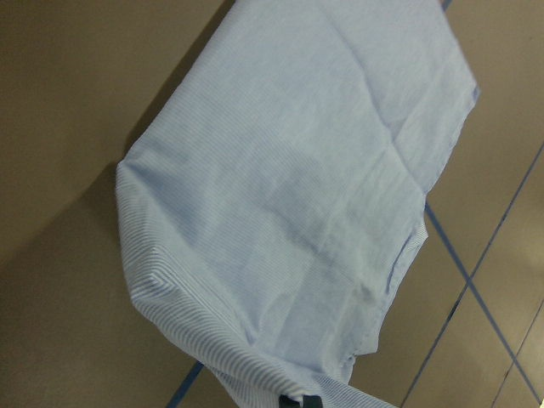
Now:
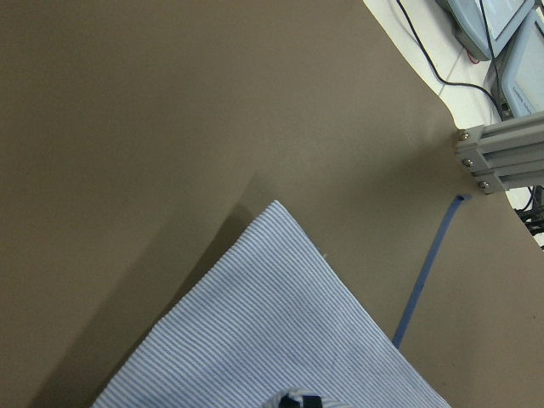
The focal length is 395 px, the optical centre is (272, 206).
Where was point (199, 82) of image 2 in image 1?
out of view
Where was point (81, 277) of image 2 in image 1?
out of view
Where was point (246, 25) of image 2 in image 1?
out of view
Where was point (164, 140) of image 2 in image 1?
out of view
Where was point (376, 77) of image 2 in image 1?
out of view
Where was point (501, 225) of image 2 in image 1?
out of view
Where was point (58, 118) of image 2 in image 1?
out of view
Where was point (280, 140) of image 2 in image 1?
out of view
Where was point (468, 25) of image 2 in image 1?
out of view
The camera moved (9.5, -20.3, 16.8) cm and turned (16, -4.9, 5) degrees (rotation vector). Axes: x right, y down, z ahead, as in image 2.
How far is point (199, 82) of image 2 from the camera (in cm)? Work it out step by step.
In image 1: out of view, so can't triangulate
Estimated depth ≈ 25.3 cm
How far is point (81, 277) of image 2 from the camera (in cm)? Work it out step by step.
In image 1: out of view, so can't triangulate
Estimated depth ≈ 20.4 cm
